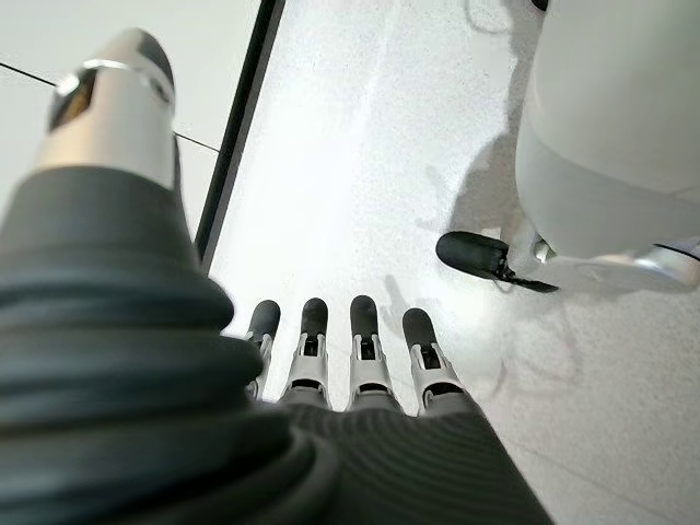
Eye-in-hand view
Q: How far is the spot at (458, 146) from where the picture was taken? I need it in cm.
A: The depth is 57.5 cm.
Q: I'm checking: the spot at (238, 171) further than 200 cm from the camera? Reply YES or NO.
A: NO
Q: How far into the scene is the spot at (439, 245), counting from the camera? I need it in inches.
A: Somewhere near 22.4 in.
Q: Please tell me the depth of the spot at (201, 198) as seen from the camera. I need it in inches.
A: The camera is 25.8 in from the spot at (201, 198).
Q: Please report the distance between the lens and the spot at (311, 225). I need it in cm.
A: I'd estimate 66.2 cm.
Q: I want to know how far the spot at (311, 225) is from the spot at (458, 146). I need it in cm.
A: Just about 29.3 cm.
